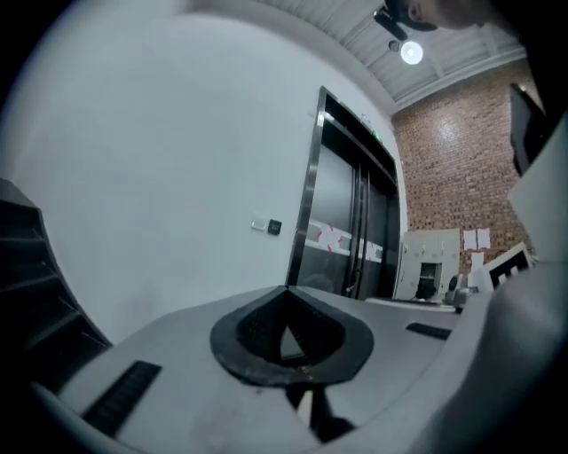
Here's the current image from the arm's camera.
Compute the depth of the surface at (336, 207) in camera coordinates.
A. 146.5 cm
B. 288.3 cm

A. 146.5 cm

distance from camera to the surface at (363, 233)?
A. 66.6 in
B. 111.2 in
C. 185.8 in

A. 66.6 in

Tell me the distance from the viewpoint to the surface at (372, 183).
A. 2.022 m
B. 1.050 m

A. 2.022 m

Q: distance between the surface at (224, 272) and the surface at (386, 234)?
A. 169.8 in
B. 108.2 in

B. 108.2 in

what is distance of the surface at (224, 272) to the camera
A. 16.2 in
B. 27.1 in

B. 27.1 in

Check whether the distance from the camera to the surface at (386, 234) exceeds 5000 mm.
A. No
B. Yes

A. No

